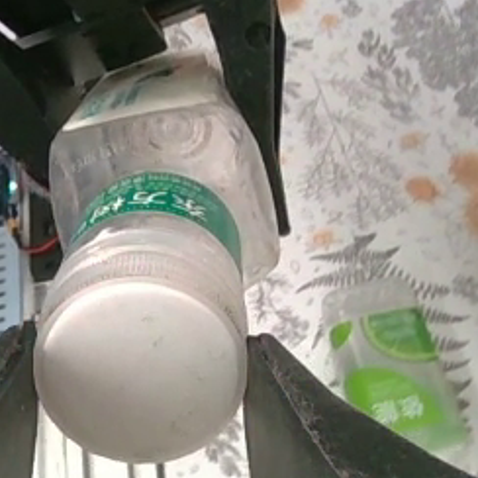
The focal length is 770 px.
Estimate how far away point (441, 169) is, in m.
0.564
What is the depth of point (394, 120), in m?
0.596
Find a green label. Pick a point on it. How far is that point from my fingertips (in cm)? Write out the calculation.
Where the fingertips would meet: pixel (143, 347), depth ≈ 14.9 cm
Green label: pixel (159, 192), depth ≈ 17.3 cm
Ahead = object depth - fingertip depth = 17.3 - 14.9 = 2.4 cm
Right of the fingertips ≈ 0.3 cm
Down from the fingertips ≈ -3.1 cm
Distance = √(ahead² + right² + down²) = √(2.4² + 0.3² + (-3.1)²) = 3.9 cm
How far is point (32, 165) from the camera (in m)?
0.253
